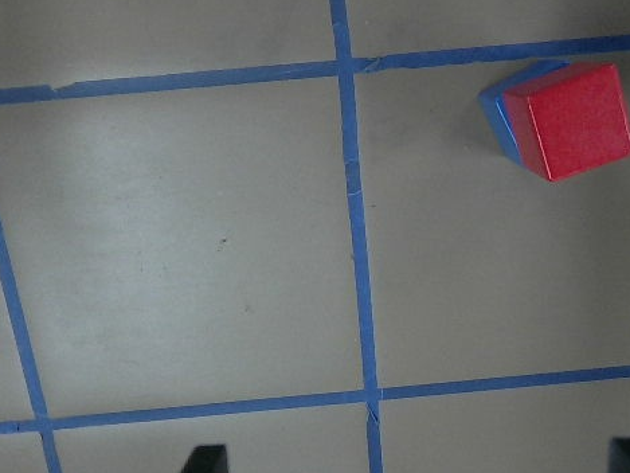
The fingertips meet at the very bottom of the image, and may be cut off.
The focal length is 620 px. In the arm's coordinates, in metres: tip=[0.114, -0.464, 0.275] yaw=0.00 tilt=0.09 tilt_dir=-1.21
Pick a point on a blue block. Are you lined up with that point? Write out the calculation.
Blue block: at (492, 96)
Going straight down, the gripper lands at: (372, 233)
Error right in the image: about 0.075 m
Error up in the image: about 0.091 m
Image right, in the arm's axes = (cos(yaw), sin(yaw)) = (cos(0.00), sin(0.00)) = (1.000, 0.000)
Image up, in the arm's axes = (-sin(yaw), cos(yaw)) = (0.000, 1.000)
Move = error right * image right + error up * image up = 0.075 * (1.000, 0.000) + 0.091 * (0.000, 1.000) = (0.075, 0.091) m
New position = tip + move = (0.114, -0.464) + (0.075, 0.091) = (0.189, -0.373) m
Distance to move = sqrt(0.075^2 + 0.091^2) = 0.118 m
Lined up (within 0.02 m)? 0.118 >= 0.02, so no
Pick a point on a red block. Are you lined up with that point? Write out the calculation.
Red block: at (570, 112)
Going straight down, the gripper lands at: (372, 233)
Error right in the image: about 0.099 m
Error up in the image: about 0.081 m
Image right, in the arm's axes = (cos(yaw), sin(yaw)) = (cos(0.00), sin(0.00)) = (1.000, 0.000)
Image up, in the arm's axes = (-sin(yaw), cos(yaw)) = (0.000, 1.000)
Move = error right * image right + error up * image up = 0.099 * (1.000, 0.000) + 0.081 * (0.000, 1.000) = (0.099, 0.081) m
New position = tip + move = (0.114, -0.464) + (0.099, 0.081) = (0.213, -0.383) m
Distance to move = sqrt(0.099^2 + 0.081^2) = 0.128 m
Lined up (within 0.02 m)? 0.128 >= 0.02, so no
